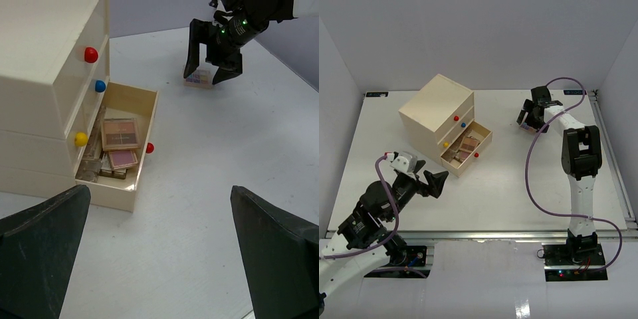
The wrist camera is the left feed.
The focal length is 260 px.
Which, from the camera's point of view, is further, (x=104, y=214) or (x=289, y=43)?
(x=289, y=43)

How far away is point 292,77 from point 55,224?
0.79 meters

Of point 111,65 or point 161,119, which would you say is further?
point 111,65

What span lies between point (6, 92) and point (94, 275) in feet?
0.85

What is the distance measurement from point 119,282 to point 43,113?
0.25 meters

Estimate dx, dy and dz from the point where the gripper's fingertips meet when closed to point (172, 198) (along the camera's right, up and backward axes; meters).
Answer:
(0.024, -0.049, -0.304)

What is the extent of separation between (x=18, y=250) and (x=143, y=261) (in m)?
0.33

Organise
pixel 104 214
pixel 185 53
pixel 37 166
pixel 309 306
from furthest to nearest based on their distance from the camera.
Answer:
pixel 185 53 → pixel 104 214 → pixel 37 166 → pixel 309 306

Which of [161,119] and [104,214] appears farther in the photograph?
[161,119]

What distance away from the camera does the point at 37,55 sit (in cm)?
25.7

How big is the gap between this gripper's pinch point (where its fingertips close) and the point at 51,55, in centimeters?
19.5

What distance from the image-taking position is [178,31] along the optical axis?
785 millimetres

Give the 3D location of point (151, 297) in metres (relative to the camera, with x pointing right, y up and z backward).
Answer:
(-0.011, -0.192, -0.358)

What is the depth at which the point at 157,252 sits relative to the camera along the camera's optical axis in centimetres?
39.7

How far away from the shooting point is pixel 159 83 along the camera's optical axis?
629mm

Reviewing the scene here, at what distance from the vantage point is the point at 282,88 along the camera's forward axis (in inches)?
27.13

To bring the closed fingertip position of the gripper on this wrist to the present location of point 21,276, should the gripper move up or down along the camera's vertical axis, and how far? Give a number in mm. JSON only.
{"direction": "down", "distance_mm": 20}

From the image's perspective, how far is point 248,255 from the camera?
0.12 meters

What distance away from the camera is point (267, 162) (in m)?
0.53

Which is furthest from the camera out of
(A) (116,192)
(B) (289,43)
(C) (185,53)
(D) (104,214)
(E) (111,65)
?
(B) (289,43)

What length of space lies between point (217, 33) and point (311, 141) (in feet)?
1.05

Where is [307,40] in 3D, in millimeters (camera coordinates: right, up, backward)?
(436, 350, -750)

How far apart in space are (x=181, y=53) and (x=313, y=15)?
38.9 cm

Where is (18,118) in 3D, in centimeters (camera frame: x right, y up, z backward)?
(-14.7, 4.2, -27.5)

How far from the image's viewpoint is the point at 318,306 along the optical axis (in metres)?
0.07

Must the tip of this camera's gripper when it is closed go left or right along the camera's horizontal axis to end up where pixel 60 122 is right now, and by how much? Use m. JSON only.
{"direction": "left", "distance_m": 0.104}

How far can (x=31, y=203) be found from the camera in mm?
416
